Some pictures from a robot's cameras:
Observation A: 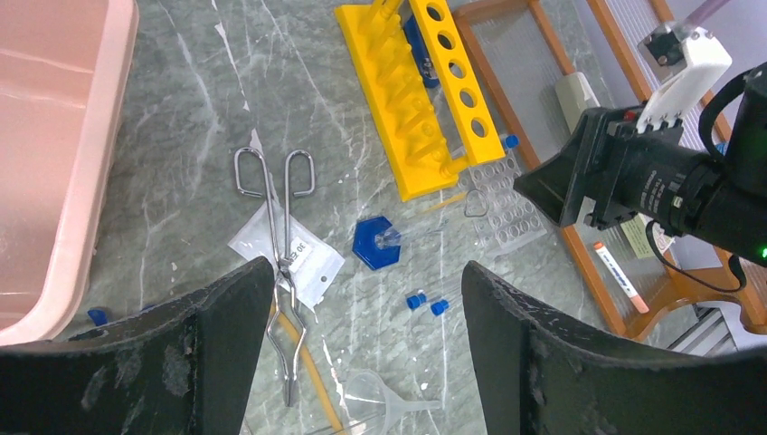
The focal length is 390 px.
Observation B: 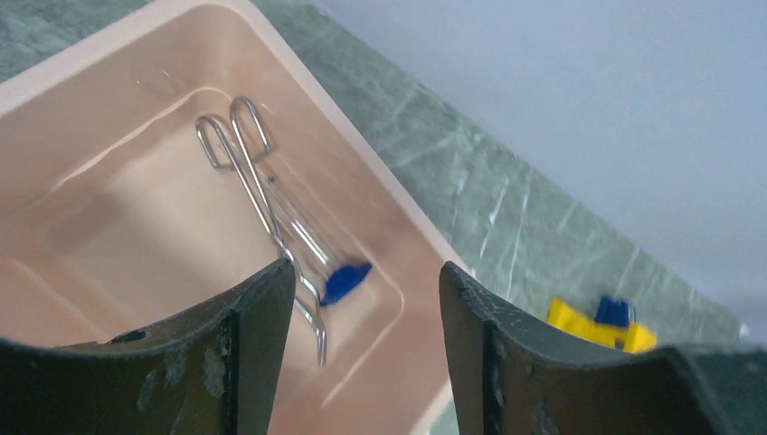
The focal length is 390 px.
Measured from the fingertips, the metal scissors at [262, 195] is 231 mm away.
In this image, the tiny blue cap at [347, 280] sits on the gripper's left.
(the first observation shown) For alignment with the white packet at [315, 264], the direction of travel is left.
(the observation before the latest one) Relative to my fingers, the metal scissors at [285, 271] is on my left.
